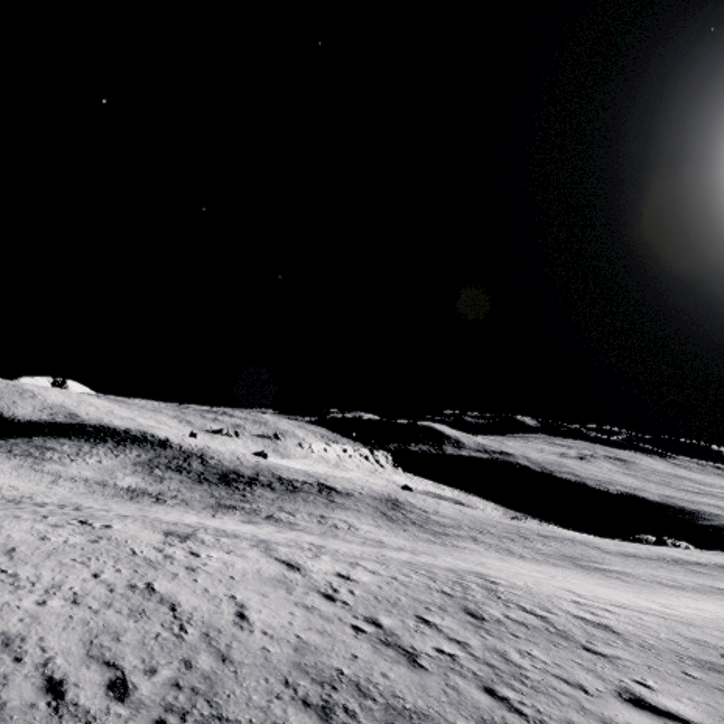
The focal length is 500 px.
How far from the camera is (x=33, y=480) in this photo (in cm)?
5035

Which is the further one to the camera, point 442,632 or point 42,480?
point 42,480

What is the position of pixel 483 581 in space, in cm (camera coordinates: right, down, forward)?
(538, 970, 2208)

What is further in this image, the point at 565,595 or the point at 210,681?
the point at 565,595

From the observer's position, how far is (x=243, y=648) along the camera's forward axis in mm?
11301

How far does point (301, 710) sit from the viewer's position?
9.42 m

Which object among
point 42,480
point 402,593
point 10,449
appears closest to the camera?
point 402,593

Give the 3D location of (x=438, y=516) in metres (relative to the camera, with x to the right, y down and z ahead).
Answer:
(9.30, 18.68, 60.20)

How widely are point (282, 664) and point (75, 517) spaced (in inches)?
678

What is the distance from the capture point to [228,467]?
7420 centimetres

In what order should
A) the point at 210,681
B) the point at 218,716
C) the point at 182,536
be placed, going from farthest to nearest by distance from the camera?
the point at 182,536 > the point at 210,681 > the point at 218,716

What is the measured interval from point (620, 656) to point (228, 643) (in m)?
10.8

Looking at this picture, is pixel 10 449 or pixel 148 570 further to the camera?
pixel 10 449

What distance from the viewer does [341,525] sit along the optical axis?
48.0 m

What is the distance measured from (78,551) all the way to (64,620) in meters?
5.68

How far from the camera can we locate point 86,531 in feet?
64.8

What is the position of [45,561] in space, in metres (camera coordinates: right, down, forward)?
(-9.13, 5.83, 15.09)

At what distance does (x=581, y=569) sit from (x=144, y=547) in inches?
1348

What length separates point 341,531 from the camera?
4451 cm

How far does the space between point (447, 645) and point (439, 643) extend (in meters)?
0.20

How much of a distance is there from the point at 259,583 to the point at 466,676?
6994mm

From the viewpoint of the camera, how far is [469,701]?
10.4 metres

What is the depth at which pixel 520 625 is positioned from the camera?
51.0 feet
